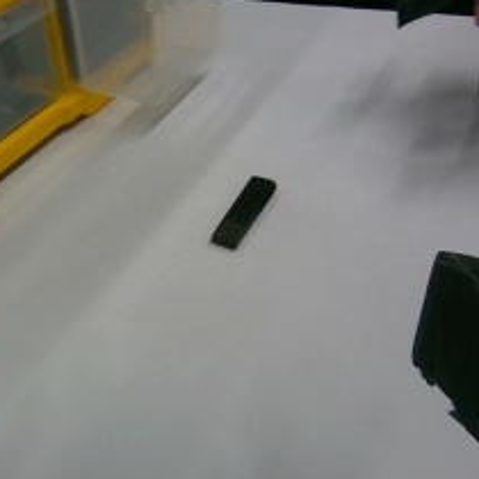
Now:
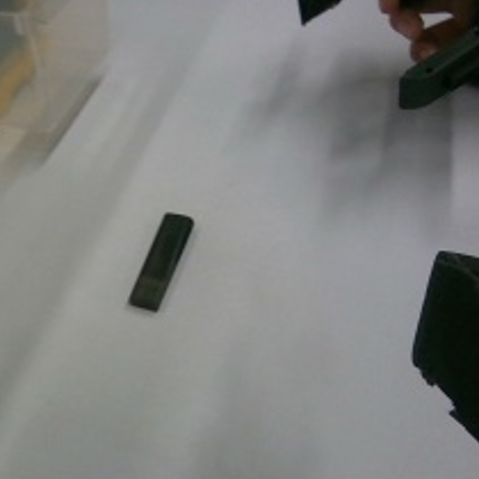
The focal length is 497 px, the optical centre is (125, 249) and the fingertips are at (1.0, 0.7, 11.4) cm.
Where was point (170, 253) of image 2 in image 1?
[252, 206]
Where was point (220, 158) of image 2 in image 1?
[306, 142]
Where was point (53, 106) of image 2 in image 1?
[166, 85]
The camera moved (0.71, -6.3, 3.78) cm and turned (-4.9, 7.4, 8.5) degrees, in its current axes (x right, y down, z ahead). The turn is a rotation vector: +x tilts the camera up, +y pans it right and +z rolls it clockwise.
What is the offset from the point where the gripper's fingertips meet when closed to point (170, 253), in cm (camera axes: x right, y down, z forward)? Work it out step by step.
Match in image 1: (252, 206)
Lens distortion: small
With the camera's turn undone = (252, 206) rotated by (4.9, -7.4, -8.5) degrees = (176, 151)
Parallax in y = 151 - 253 = -102 px
Pixels from centre = 151 - 249 = -98 px
Depth = (focal length * move down - pixels from centre * move ahead) / parallax = (497 * (-6.3) - (-98) * 3.78) / (-102) = (-3131.1 - (-370.44)) / (-102) = -2760.66 / (-102) = 27.1 cm
Right of the camera = (x - centre x) * depth / focal length = (170 - 125) * 27.1 / 497 = 2.5 cm
Down from the camera = (y - centre y) * depth / focal length = (253 - 249) * 27.1 / 497 = 0.2 cm
From the fingertips = (right, down, depth) - fingertips = (2.5, 0.2, 27.1) - (1.0, 0.7, 11.4) = (1.5, -0.5, 15.7) cm
Between the fingers? no
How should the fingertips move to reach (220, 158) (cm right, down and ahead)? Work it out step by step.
Match in image 1: (306, 142)
Lens distortion: small
With the camera's turn undone = (306, 142) rotated by (4.9, -7.4, -8.5) degrees = (219, 81)
Parallax in y = 81 - 158 = -77 px
Pixels from centre = 81 - 249 = -168 px
Depth = (focal length * move down - pixels from centre * move ahead) / parallax = (497 * (-6.3) - (-168) * 3.78) / (-77) = (-3131.1 - (-635.04)) / (-77) = -2496.06 / (-77) = 32.4 cm
Right of the camera = (x - centre x) * depth / focal length = (220 - 125) * 32.4 / 497 = 6.2 cm
Down from the camera = (y - centre y) * depth / focal length = (158 - 249) * 32.4 / 497 = -5.9 cm
From the fingertips = (right, down, depth) - fingertips = (6.2, -5.9, 32.4) - (1.0, 0.7, 11.4) = (5.2, -6.6, 21.0) cm
Between the fingers? no
